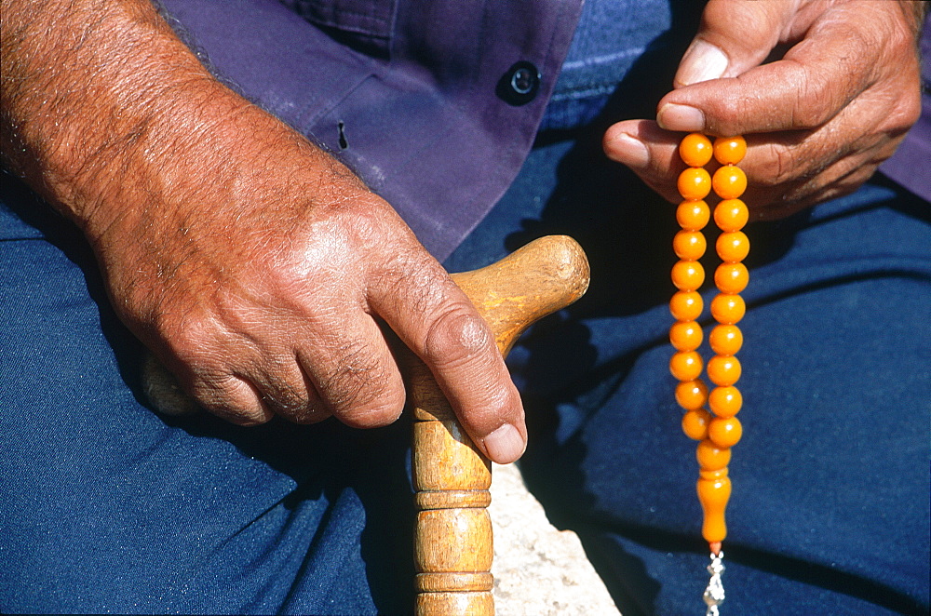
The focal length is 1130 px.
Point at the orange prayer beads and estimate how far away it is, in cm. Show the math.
Position in the image: (721, 308)
Opposite edges: (703, 137), (714, 554)
Span in the image = √((714 - 703)² + (554 - 137)²) = 417 px
Physical span ≈ 16.5 cm
Depth = focal length · physical span / span in the image = 1130 · 16.5 / 417 = 44.7 cm
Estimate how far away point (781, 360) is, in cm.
52.1
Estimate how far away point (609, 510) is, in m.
0.514
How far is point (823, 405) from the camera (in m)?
0.509
